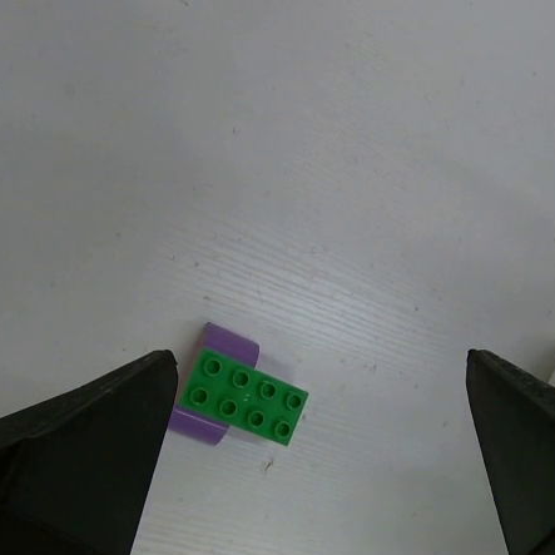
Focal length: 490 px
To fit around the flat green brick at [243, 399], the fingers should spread 3.0 cm.
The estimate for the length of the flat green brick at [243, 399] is 6.2 cm.
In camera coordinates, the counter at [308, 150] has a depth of 31.2 cm.
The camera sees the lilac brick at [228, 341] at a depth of 27.0 cm.
